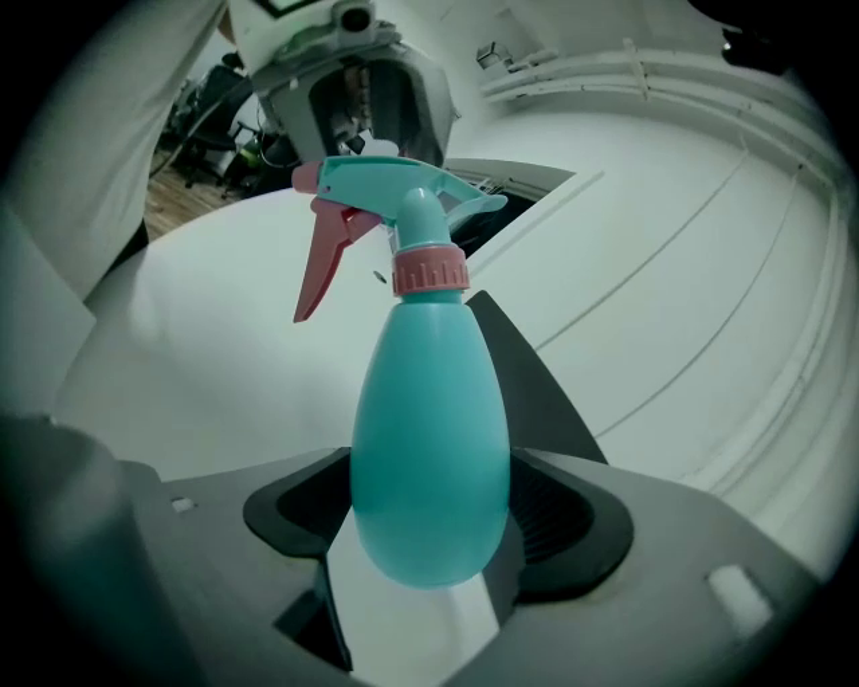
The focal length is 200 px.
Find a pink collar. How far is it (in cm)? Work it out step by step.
Pixel: (431, 273)
Edges: (427, 245), (431, 290)
Span in the image = √((431 - 427)² + (290 - 245)²) = 45 px
Physical span ≈ 2.0 cm
Depth = focal length · physical span / span in the image = 200 · 2.0 / 45 = 8.9 cm
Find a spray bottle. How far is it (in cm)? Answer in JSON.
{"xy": [431, 456], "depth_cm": 7.0}
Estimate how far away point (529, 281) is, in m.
0.714
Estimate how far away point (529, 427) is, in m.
0.285
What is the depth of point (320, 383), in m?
0.284
